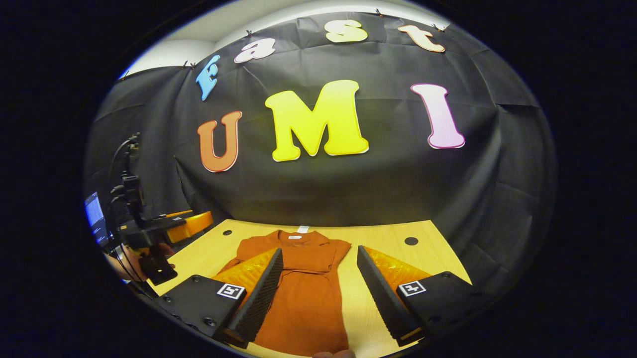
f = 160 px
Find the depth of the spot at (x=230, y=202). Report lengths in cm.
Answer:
73.1
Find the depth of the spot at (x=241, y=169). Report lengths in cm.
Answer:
63.6
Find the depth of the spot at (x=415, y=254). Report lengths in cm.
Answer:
41.8
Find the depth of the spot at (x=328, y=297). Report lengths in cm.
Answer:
30.9
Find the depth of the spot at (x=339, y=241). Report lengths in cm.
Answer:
55.8
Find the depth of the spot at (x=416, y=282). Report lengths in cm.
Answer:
6.5
